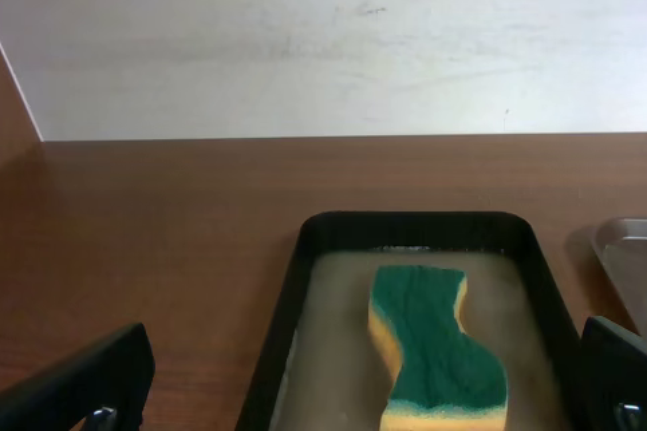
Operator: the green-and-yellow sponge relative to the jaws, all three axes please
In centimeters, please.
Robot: right by 4.6, then down by 12.8, then forward by 10.2
